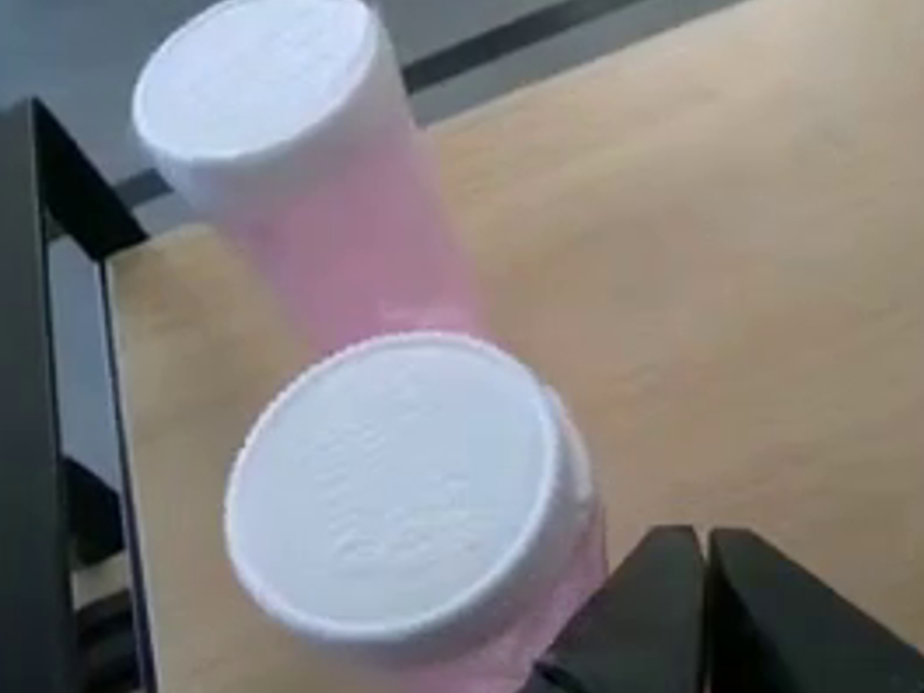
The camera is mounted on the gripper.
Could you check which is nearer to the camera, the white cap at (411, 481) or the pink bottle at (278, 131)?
the white cap
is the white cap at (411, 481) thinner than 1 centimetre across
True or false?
false
